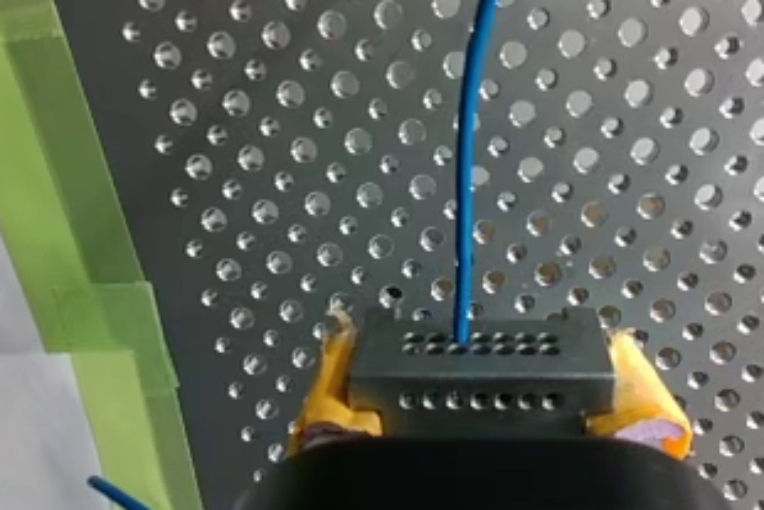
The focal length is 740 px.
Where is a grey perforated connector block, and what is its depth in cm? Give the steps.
Pixel: (518, 383)
Edge pixels: (350, 375), (612, 372)
Size in pixels = sqrt((612 - 350)^2 + (375 - 372)^2) = 262 px
Physical size ≈ 4.0 cm
Depth = focal length * physical size / size in pixels = 740 * 4.0 / 262 = 11.3 cm
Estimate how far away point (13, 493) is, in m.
0.330
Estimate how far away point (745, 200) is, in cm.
26.3
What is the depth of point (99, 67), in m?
0.266
